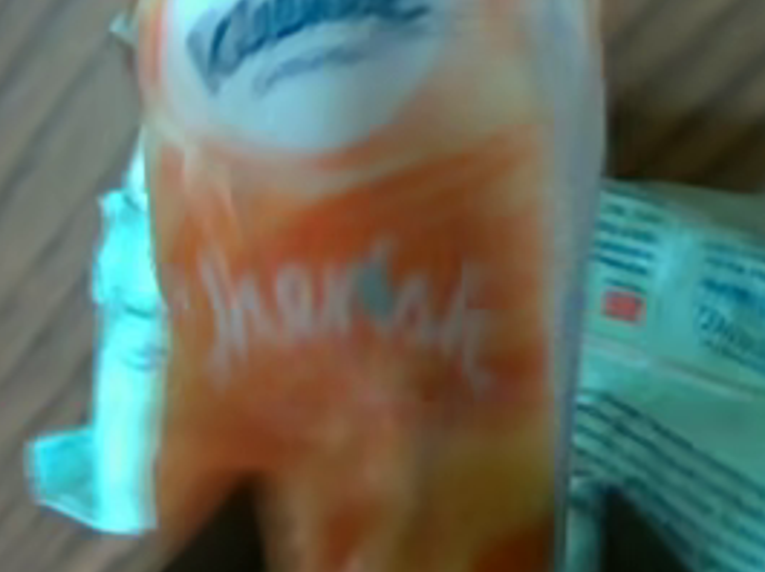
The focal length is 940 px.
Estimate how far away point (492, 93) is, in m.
0.093
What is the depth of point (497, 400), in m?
0.096
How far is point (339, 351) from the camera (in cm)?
9.5
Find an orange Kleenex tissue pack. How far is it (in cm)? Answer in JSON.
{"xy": [368, 65], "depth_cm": 9.1}
